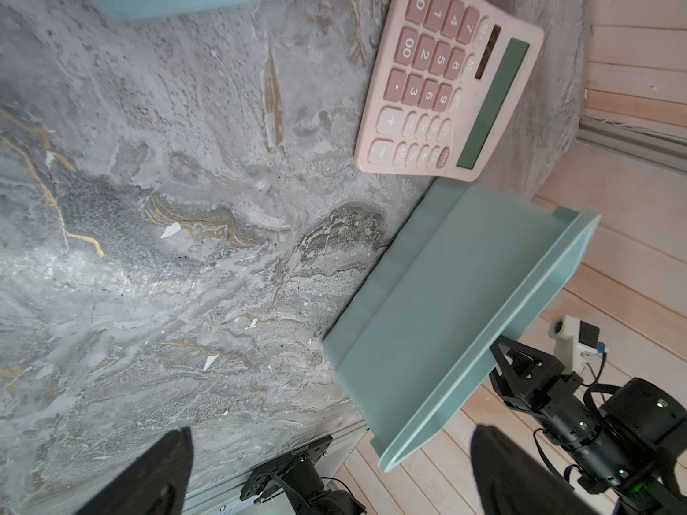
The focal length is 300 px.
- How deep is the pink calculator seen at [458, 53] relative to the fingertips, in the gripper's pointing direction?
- 198 mm.
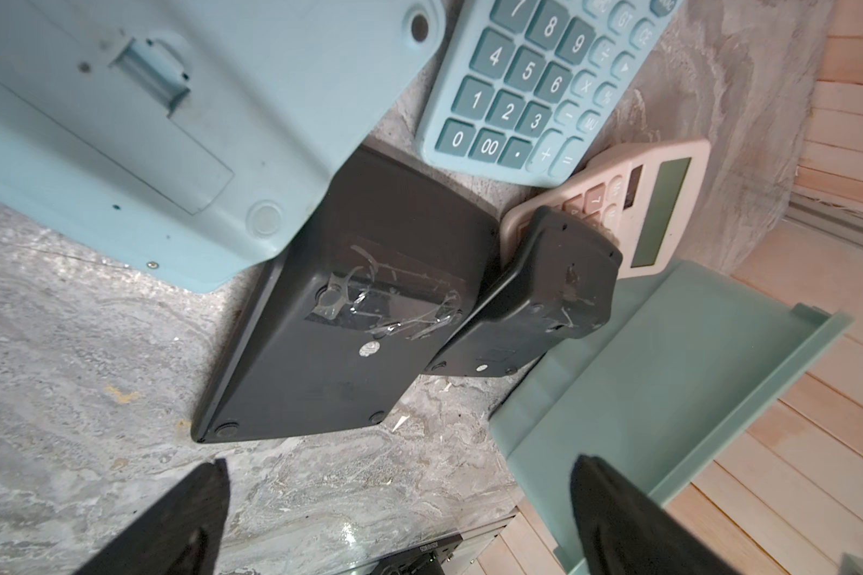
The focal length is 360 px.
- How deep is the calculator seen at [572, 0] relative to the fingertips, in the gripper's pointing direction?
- 118 mm.
